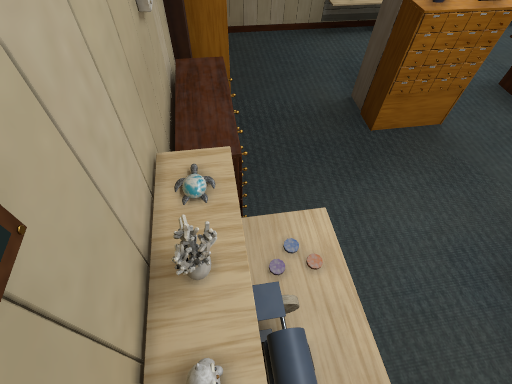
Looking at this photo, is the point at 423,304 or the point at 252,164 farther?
the point at 252,164

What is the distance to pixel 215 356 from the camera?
0.547 meters

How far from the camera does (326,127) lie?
311.8cm

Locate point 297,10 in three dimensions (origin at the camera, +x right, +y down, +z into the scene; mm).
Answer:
(612, -2677, 4285)

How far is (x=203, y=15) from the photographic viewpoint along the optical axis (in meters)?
1.794

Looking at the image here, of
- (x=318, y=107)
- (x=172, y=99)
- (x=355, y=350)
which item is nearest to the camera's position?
(x=355, y=350)

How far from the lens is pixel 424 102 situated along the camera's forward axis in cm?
291.3

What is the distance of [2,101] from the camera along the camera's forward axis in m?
0.263

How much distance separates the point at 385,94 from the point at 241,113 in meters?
1.467

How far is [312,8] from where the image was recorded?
4.295 meters

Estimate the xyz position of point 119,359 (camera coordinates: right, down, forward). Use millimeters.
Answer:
(-214, 263, 456)

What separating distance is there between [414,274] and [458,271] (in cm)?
34.3

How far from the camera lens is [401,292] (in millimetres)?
2062

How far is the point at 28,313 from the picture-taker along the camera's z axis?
26.6cm

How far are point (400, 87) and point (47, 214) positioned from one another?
3006mm

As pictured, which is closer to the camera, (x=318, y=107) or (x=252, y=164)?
(x=252, y=164)

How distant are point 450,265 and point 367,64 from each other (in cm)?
209.9

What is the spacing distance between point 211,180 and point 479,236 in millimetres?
2517

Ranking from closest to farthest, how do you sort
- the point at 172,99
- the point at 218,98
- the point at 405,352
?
1. the point at 218,98
2. the point at 172,99
3. the point at 405,352

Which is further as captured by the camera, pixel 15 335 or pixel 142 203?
pixel 142 203

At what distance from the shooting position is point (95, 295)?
40.0 cm

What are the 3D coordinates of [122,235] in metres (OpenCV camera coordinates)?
(-0.244, 0.079, 0.531)

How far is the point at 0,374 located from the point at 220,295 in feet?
1.361
